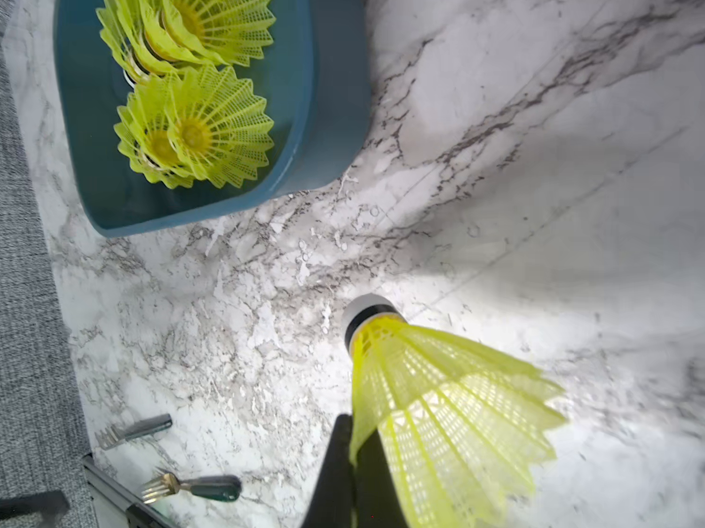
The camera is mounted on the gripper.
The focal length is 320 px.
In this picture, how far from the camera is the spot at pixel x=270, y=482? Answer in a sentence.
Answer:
The spot at pixel x=270, y=482 appears at a camera distance of 275 mm.
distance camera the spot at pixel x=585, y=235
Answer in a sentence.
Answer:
The z-distance from the camera to the spot at pixel x=585, y=235 is 127 mm.
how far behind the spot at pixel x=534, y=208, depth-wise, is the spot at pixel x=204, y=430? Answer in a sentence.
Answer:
The depth gap between the spot at pixel x=534, y=208 and the farther spot at pixel x=204, y=430 is 191 mm.
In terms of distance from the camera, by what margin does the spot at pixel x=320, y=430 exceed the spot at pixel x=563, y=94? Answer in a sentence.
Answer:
Depth-wise, the spot at pixel x=320, y=430 exceeds the spot at pixel x=563, y=94 by 107 mm.
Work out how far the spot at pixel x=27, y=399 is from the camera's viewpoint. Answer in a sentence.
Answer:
Looking through the camera, the spot at pixel x=27, y=399 is about 565 mm away.
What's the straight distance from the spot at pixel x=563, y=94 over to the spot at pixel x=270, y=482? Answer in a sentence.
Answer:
The spot at pixel x=270, y=482 lies at a distance from the spot at pixel x=563, y=94 of about 320 mm.
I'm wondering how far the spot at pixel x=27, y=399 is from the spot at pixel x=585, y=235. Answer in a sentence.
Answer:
A string stretched from the spot at pixel x=585, y=235 to the spot at pixel x=27, y=399 would measure 835 mm.
